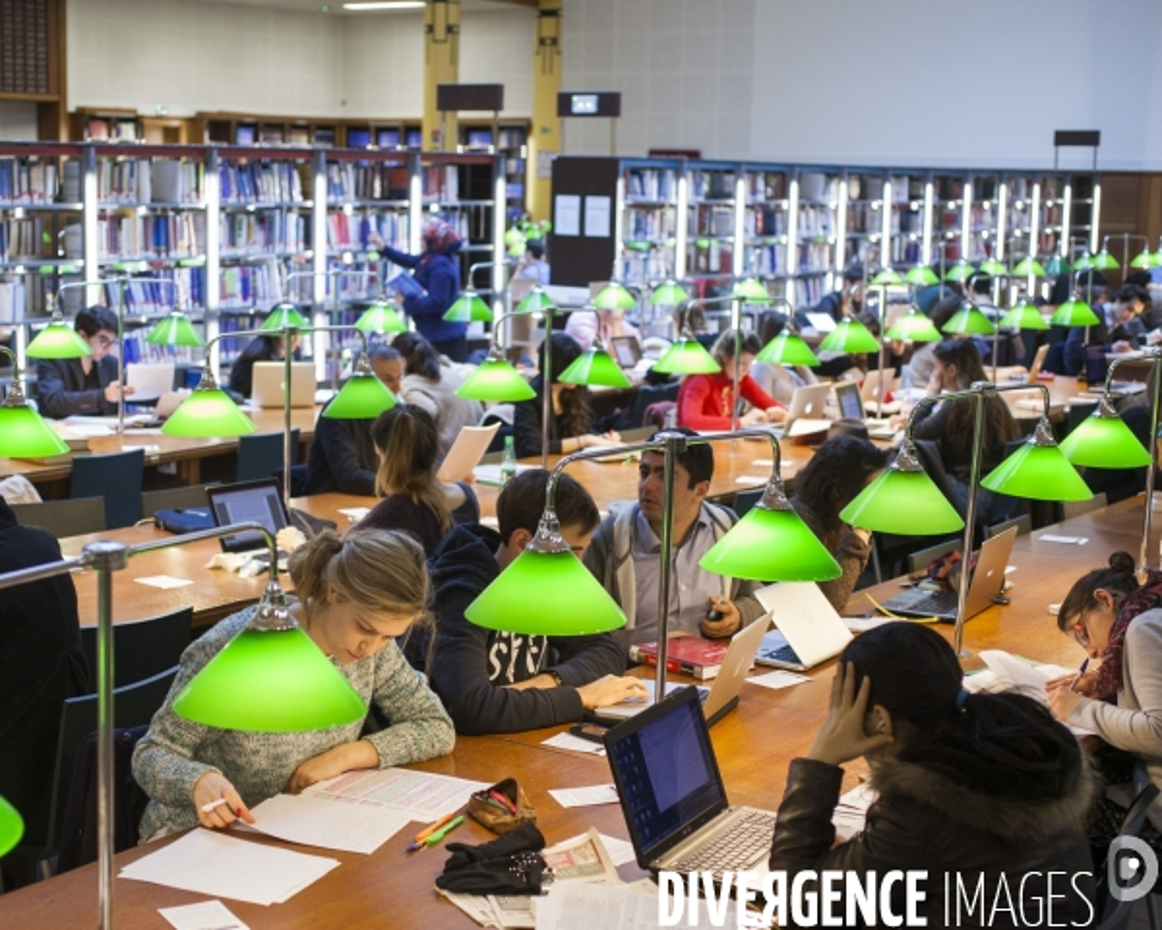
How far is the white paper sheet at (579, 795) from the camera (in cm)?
306.6
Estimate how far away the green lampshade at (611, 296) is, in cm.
1027.3
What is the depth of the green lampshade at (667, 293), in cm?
1062.5
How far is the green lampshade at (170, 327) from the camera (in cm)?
760.2
